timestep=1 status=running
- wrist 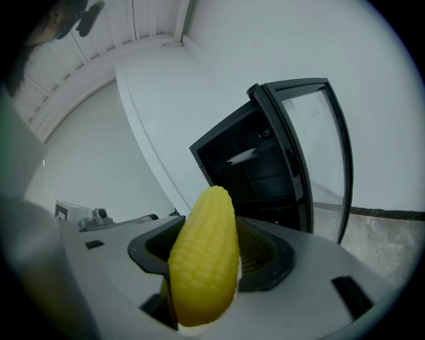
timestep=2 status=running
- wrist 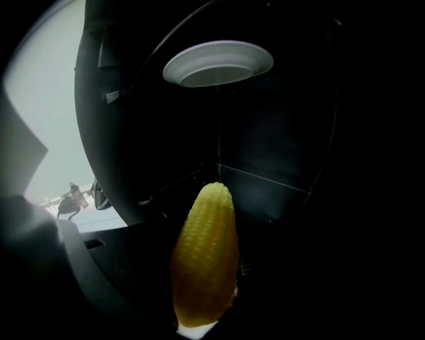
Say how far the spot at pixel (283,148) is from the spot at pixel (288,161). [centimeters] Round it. 3
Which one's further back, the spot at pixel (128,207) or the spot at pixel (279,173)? spot at pixel (279,173)
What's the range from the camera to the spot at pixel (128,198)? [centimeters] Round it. 16
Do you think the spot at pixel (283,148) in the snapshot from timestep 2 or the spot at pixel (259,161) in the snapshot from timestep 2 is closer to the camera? spot at pixel (283,148) in the snapshot from timestep 2
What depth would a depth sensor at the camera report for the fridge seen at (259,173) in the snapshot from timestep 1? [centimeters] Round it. 63
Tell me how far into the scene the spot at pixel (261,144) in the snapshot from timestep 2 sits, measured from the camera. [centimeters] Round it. 23
